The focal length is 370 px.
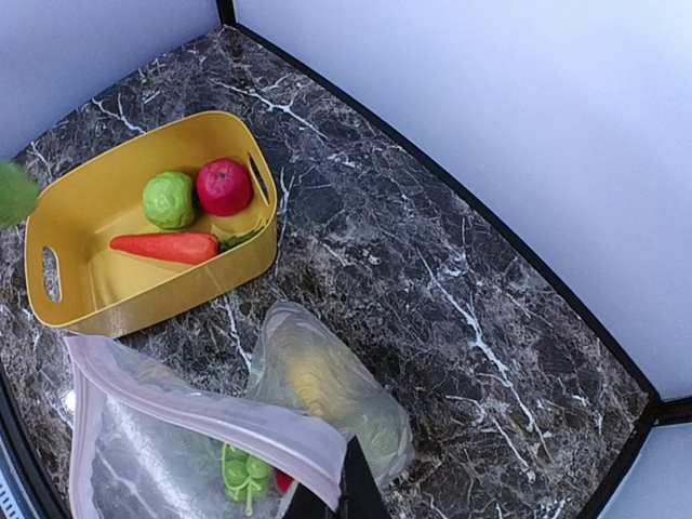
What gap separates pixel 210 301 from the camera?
1.458 ft

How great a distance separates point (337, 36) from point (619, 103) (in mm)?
446

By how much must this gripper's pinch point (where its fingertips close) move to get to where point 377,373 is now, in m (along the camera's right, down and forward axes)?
(0.049, 0.080, 0.322)

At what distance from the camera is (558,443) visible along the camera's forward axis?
0.37 metres

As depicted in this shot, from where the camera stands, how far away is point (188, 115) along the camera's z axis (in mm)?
582

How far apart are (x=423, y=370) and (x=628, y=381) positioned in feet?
1.08

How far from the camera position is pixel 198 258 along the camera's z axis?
1.393ft

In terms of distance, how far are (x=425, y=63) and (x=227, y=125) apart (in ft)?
0.92

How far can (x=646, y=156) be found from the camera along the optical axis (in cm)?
27.9

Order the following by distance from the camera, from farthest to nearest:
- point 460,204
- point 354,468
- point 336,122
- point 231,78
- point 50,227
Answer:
1. point 231,78
2. point 336,122
3. point 460,204
4. point 50,227
5. point 354,468

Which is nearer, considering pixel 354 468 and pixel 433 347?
pixel 354 468

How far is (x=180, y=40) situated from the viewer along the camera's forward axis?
0.69m

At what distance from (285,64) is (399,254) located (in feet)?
1.45

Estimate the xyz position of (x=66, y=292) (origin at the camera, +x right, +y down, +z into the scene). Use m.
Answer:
(-0.342, 0.041, 0.385)

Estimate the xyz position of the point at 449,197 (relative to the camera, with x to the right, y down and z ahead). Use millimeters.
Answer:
(166, -92, 519)

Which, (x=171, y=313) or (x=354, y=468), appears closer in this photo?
(x=354, y=468)

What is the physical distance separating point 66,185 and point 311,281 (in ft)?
1.16

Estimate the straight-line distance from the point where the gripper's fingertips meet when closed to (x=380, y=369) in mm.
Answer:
336

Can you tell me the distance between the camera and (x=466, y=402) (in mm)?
400

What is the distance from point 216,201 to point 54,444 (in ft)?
1.31

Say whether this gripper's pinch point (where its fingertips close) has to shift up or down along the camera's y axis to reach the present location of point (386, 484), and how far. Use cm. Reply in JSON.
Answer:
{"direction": "down", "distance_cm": 19.4}

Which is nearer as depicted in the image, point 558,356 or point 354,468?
point 354,468

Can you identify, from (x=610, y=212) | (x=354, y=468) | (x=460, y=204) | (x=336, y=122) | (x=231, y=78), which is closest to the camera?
(x=354, y=468)

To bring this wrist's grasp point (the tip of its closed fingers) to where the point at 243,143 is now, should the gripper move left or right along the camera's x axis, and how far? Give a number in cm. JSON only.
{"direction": "left", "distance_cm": 11.4}

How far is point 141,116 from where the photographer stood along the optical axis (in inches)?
22.97

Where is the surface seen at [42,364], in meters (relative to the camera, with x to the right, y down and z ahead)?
(-0.410, 0.147, 0.392)

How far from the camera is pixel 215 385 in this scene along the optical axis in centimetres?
40.1
